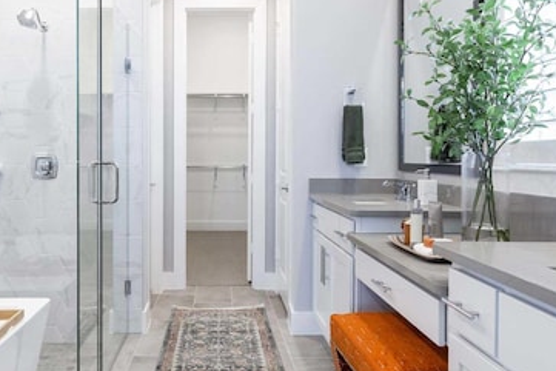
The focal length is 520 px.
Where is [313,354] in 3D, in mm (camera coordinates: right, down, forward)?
(188, 957, 2992)

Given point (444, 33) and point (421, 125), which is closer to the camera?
point (444, 33)

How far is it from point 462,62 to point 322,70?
5.35ft

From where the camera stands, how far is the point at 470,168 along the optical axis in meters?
2.00

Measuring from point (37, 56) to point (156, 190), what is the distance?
1.84 meters

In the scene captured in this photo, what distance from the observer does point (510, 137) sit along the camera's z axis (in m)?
1.92

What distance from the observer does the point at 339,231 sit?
2639 millimetres

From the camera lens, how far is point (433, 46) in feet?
9.54

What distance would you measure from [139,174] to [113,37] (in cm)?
85

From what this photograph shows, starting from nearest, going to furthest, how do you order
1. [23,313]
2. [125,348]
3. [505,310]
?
1. [505,310]
2. [23,313]
3. [125,348]

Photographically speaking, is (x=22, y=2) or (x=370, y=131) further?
(x=370, y=131)

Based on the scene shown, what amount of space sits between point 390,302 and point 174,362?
4.78 feet

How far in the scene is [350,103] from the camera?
3.33 metres

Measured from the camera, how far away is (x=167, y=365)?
2715 millimetres

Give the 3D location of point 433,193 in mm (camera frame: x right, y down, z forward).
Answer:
(611, 30, 2174)

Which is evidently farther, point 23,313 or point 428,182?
point 428,182

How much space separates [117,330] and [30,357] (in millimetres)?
1258

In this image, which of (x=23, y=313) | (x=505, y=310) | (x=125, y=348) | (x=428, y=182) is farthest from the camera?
(x=125, y=348)

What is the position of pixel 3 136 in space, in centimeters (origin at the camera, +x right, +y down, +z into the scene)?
(-131, -24, 232)

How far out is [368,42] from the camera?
3335 mm

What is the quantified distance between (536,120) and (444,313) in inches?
34.4

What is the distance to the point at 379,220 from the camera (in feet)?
7.97

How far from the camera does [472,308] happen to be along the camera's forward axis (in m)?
1.26
